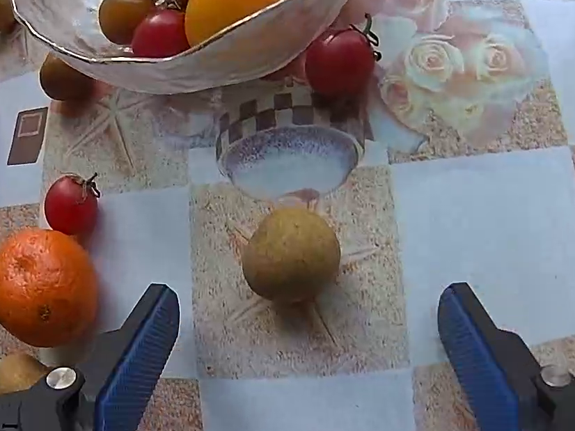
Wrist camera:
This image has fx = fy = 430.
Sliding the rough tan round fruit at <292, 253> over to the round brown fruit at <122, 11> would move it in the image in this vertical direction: up.
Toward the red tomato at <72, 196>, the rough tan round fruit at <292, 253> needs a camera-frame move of 0.074 m to the left, 0.013 m up and 0.019 m forward.
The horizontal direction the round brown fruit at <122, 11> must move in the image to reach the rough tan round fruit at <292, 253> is right.
